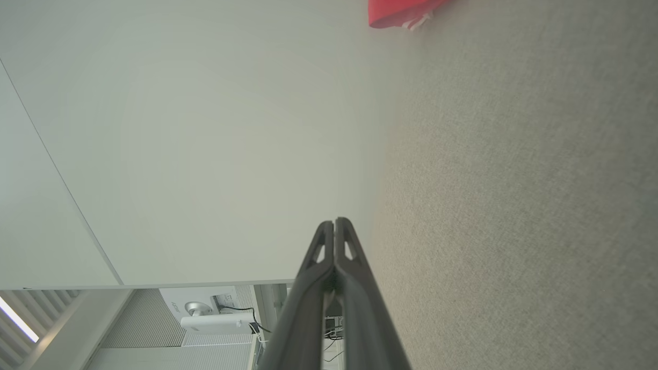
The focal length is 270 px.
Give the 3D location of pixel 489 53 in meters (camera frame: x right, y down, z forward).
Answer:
(0.104, -0.085, 0.174)

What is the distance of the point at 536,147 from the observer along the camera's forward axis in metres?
0.137

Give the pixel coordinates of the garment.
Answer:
(403, 8)

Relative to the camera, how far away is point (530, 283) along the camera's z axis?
13.6 centimetres

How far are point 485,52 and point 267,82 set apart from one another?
0.352 metres

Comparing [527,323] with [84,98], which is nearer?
[527,323]

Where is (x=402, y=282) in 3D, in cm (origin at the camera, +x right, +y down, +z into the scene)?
(8.6, 11.5, 30.3)

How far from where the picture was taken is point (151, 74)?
44.2cm

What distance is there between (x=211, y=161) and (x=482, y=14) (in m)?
0.474

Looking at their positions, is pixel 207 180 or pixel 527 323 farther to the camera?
pixel 207 180

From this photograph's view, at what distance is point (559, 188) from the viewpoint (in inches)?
4.90

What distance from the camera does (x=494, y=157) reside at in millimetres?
163

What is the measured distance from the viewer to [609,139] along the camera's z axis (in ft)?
0.344

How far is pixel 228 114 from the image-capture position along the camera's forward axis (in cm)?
46.8

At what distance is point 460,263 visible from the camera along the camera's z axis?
0.193 m

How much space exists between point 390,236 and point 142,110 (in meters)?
0.466

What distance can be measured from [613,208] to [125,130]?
63.3 cm

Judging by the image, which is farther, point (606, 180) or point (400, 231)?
point (400, 231)
